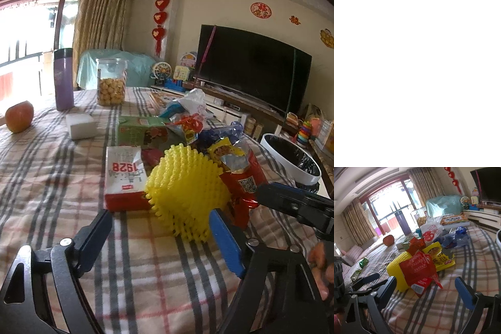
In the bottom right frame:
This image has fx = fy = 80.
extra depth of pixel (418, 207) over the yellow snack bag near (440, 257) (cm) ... 224.3
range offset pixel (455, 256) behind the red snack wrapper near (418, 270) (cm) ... 7.6
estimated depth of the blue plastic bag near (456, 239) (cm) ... 18.2
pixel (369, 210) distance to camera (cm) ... 229.3
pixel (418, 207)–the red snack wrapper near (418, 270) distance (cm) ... 272.7
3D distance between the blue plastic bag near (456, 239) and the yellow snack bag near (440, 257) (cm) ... 7.0
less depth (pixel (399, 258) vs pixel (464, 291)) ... pixel (464, 291)
